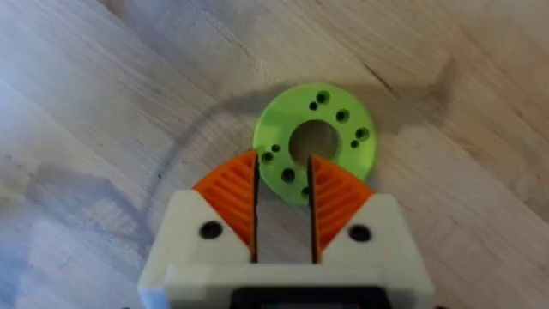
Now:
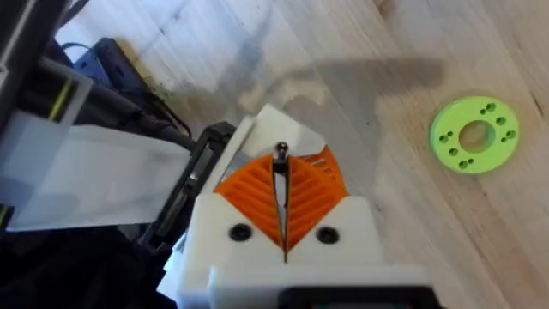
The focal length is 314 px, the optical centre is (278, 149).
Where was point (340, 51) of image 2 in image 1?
[77, 83]
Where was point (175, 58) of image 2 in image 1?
out of view
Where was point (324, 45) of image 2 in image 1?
[50, 80]
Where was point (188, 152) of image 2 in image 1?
out of view
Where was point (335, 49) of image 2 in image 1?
[69, 81]
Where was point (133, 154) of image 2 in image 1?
out of view
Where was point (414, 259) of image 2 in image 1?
out of view
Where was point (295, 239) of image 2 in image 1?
on the gripper
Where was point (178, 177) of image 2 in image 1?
out of view
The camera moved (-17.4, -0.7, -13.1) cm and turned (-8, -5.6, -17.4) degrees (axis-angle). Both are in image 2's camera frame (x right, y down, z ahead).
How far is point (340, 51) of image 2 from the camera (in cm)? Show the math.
Same point in image 1: (77, 83)
Lens distortion: small
With the camera's turn undone = (77, 83) rotated by (8, 5.6, 17.4) degrees = (143, -13)
Parallax in x = 143 − 340 = -197 px
Pixels from centre = 143 − 278 = -135 px
Depth = (focal length × move right − pixels from centre × move ahead) / parallax = (314 × (-17.4) − (-135) × (-13.1)) / (-197) = (-5463.6 − 1768.5) / (-197) = -7232.1 / (-197) = 36.7 cm
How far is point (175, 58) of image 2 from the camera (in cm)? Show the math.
Same point in image 1: out of view, so can't triangulate
Estimated depth ≈ 39.9 cm
